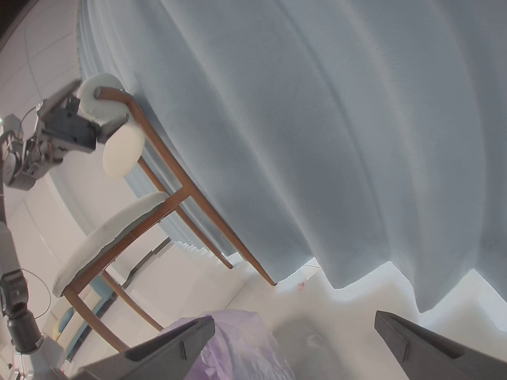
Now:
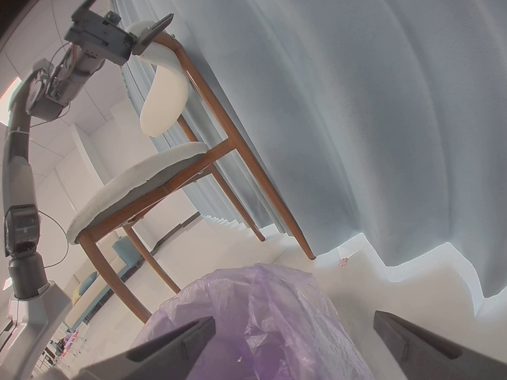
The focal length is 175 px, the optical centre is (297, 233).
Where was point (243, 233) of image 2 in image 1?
[213, 260]
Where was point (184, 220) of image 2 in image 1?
[155, 247]
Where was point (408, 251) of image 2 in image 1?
[351, 274]
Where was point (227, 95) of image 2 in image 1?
[176, 148]
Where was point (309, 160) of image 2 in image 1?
[256, 201]
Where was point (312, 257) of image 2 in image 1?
[273, 283]
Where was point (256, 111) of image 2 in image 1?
[204, 162]
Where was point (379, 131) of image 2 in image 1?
[305, 183]
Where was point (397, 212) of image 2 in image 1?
[332, 246]
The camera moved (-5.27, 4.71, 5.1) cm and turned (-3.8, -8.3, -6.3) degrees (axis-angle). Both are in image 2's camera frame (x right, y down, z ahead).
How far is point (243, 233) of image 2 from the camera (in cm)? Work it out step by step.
Match in image 1: (213, 260)
Lens distortion: too large to triangulate
Estimated depth ≈ 100.0 cm
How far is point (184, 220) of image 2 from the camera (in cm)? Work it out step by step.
Match in image 1: (155, 247)
Lens distortion: too large to triangulate
Estimated depth ≈ 296.0 cm
